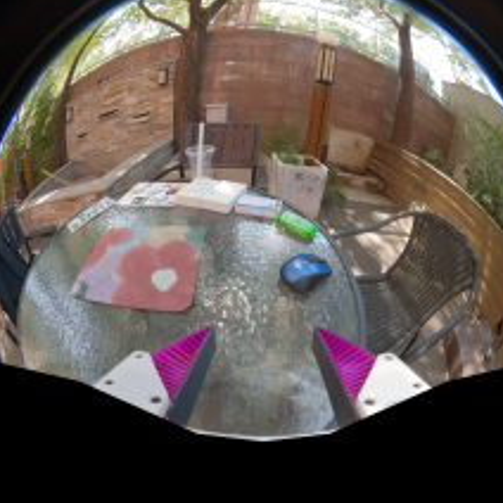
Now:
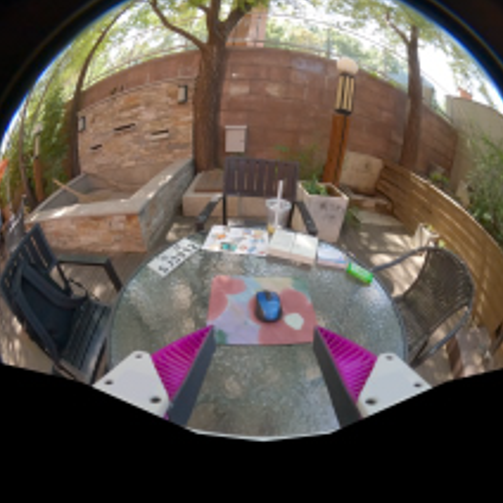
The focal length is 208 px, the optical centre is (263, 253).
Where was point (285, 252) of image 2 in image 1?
[193, 198]
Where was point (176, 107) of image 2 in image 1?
[157, 90]
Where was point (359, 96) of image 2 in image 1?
[348, 74]
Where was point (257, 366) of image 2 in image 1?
[98, 330]
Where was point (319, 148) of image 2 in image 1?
[304, 125]
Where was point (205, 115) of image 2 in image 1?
[184, 95]
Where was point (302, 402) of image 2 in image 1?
hidden
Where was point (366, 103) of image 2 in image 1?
[355, 81]
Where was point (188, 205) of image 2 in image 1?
hidden
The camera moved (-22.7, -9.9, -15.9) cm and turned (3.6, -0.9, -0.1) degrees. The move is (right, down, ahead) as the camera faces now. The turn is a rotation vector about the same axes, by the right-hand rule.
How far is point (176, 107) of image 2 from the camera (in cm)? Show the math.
Same point in image 1: (157, 90)
Lens distortion: too large to triangulate
Estimated depth ≈ 233.4 cm
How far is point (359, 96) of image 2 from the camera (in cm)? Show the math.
Same point in image 1: (348, 74)
Lens distortion: too large to triangulate
Estimated depth ≈ 251.8 cm
